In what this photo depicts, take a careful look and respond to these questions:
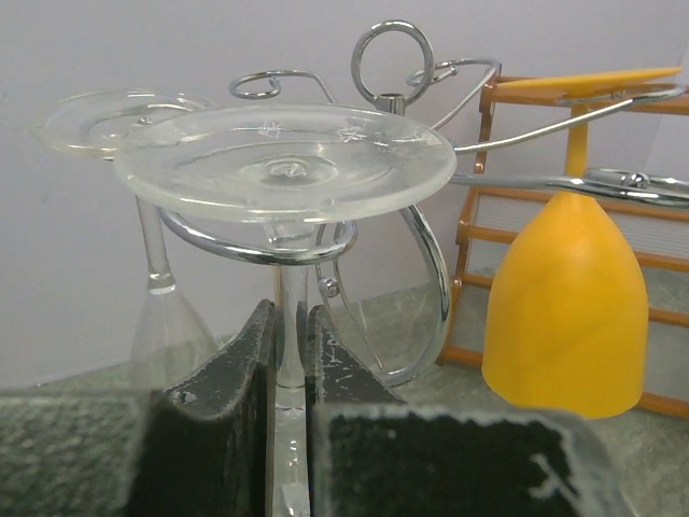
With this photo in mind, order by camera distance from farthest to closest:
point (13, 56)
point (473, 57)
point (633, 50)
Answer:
1. point (633, 50)
2. point (473, 57)
3. point (13, 56)

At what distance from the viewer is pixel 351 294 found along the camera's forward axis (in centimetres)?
65.0

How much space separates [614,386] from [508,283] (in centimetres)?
7.2

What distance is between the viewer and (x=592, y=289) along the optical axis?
0.762 ft

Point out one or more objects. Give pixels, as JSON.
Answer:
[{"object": "clear wine glass", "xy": [282, 163]}]

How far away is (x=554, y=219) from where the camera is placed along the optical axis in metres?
0.241

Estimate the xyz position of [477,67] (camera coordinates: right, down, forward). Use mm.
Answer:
(162, -234, 578)

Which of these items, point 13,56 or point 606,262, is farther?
point 13,56

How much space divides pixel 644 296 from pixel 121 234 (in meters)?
0.460

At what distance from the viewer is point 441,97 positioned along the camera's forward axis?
0.576m

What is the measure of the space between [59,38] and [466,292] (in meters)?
0.550

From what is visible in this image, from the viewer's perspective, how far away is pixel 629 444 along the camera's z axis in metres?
0.456

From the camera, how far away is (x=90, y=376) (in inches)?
20.39

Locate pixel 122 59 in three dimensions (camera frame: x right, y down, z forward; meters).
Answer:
(-0.204, -0.182, 0.414)

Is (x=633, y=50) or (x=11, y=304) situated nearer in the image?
(x=11, y=304)

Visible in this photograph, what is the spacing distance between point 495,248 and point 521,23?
0.287 metres

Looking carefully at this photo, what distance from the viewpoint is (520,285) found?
9.70 inches

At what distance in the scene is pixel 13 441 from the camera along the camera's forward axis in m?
0.031
